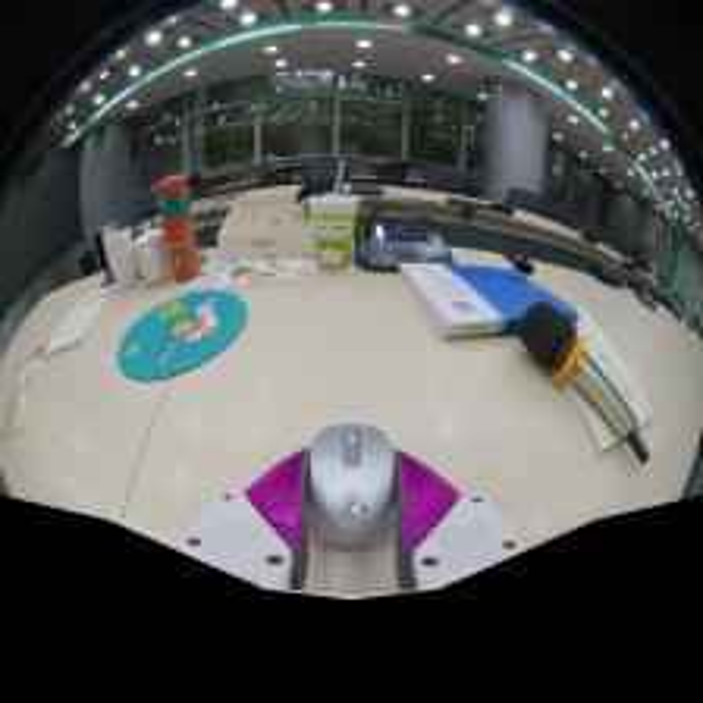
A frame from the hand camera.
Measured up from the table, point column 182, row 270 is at 25 mm.
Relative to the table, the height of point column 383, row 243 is 41 mm.
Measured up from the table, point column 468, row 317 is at 27 mm.
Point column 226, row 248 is 29 mm above the table.
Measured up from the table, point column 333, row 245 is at 58 mm.
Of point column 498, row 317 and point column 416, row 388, point column 498, row 317 is higher.
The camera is 201 mm above the table.
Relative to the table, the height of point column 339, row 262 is 27 mm.
